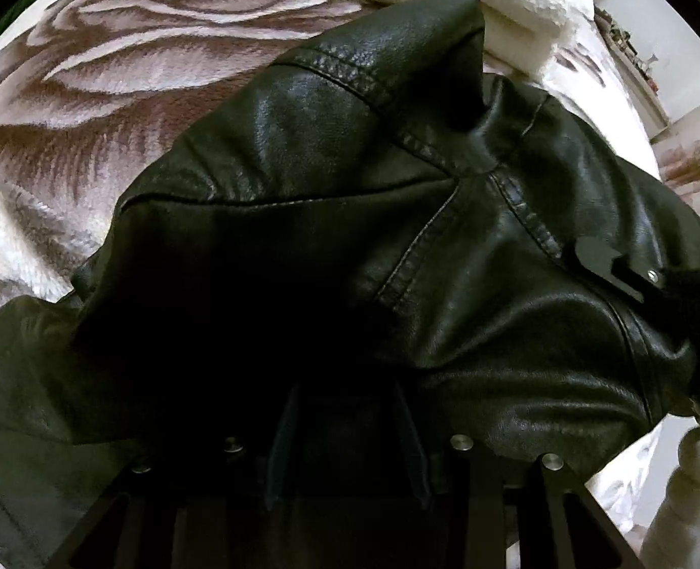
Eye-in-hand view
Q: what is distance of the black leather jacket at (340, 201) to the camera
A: 0.102m
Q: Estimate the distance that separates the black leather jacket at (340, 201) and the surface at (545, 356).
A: 0.105m
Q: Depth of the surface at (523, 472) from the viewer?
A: 0.067m
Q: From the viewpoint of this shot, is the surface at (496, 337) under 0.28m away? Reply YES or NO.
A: YES
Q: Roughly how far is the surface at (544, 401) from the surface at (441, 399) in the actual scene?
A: 0.048m
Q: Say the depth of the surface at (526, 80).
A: 0.197m
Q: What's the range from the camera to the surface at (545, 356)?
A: 0.113m
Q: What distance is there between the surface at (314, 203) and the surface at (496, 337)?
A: 0.086m
